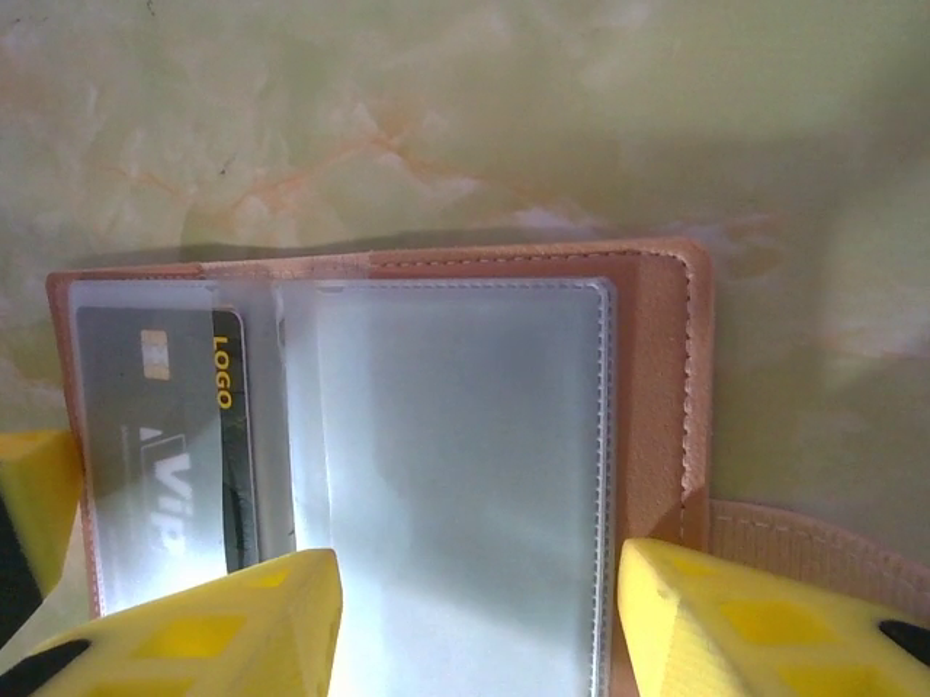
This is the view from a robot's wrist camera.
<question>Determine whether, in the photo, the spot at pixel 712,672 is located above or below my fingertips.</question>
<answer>In the photo, the spot at pixel 712,672 is below the fingertips.</answer>
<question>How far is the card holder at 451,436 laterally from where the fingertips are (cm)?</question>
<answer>That's 0.5 cm left.</answer>
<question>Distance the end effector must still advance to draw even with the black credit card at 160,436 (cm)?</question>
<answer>The black credit card at 160,436 is 4.3 cm ahead.</answer>
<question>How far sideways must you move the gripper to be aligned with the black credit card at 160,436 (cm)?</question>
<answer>7.5 cm left.</answer>
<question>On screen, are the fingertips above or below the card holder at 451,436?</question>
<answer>In the image, the fingertips are below the card holder at 451,436.</answer>
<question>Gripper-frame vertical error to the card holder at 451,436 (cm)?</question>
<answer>That's 1.5 cm up, gripper frame.</answer>
